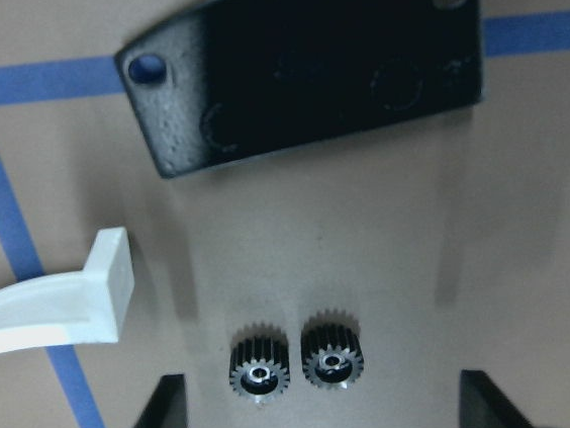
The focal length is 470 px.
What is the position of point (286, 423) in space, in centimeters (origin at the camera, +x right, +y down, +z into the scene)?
(0.1, 8.5, 19.0)

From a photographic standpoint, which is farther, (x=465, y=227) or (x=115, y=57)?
(x=465, y=227)

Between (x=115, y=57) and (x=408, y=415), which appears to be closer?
(x=115, y=57)

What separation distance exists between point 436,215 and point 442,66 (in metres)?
0.049

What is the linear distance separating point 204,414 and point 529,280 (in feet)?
0.430

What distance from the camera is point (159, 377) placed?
0.575 ft

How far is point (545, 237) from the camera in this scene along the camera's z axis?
0.507ft

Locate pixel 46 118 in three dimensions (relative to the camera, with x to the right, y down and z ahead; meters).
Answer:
(-0.066, -0.026, 0.129)

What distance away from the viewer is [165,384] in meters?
0.136

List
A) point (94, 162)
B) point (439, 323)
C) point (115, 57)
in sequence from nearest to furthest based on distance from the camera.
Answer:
point (115, 57) < point (94, 162) < point (439, 323)

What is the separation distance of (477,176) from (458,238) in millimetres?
22

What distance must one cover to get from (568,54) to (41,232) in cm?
16.1

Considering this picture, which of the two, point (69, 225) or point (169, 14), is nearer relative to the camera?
point (169, 14)

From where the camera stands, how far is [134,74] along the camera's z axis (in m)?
0.116

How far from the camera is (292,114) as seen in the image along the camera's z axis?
0.121 meters

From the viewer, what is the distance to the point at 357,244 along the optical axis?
0.500 feet

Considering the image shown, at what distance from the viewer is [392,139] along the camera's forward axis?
0.137 m

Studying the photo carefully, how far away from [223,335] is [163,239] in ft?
0.143

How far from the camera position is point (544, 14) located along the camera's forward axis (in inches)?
4.82

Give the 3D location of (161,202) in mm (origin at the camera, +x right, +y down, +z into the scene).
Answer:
(-38, -3, 143)

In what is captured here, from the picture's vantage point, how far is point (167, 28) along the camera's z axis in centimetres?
11.1

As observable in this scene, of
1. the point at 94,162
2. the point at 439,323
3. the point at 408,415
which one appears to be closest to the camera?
the point at 94,162

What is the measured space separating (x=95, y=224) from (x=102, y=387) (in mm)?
70
